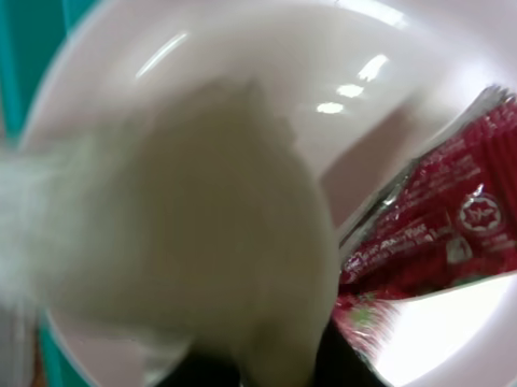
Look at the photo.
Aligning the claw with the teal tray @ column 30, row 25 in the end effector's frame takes 0.079 m to the left and 0.072 m up.
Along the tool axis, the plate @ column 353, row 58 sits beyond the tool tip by 0.054 m.
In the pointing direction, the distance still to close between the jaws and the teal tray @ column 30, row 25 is 0.055 m.
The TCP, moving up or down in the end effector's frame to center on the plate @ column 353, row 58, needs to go 0.062 m up.
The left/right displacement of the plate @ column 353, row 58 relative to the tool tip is 0.027 m to the right.
